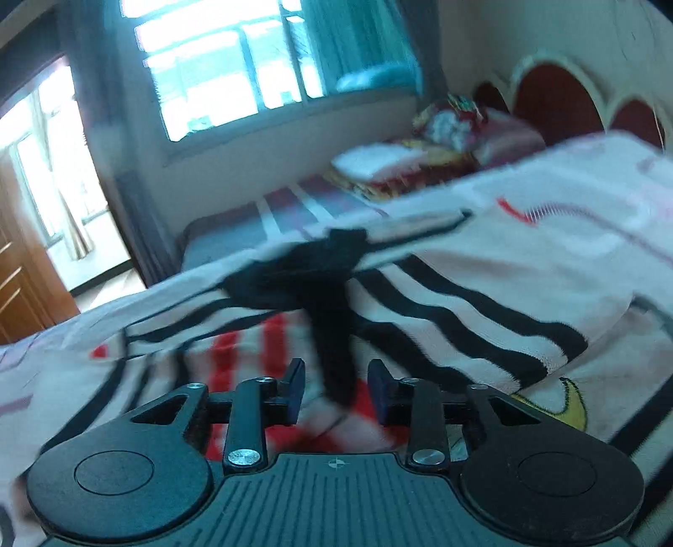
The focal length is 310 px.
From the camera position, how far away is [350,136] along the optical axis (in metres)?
1.765

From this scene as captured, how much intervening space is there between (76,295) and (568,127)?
454.2 centimetres

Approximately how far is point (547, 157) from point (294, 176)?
1514mm

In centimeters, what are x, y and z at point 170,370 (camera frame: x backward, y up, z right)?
(-22.9, -6.4, -14.1)

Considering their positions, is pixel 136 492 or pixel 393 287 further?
pixel 393 287

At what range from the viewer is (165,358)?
240mm

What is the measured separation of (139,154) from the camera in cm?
135.9

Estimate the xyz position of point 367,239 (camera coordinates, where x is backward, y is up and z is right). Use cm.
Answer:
(-33.3, 5.8, 3.1)

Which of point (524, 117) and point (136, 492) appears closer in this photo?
point (136, 492)

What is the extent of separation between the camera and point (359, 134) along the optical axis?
177.6 cm

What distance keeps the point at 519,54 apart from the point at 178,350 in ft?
7.097

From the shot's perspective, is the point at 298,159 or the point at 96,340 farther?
the point at 298,159

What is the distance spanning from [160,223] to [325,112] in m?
1.167

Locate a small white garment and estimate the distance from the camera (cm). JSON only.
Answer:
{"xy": [463, 303], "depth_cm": 22.8}

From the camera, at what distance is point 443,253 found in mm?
268

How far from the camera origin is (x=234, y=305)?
286mm

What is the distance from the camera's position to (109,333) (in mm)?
295

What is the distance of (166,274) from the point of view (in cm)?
159.4
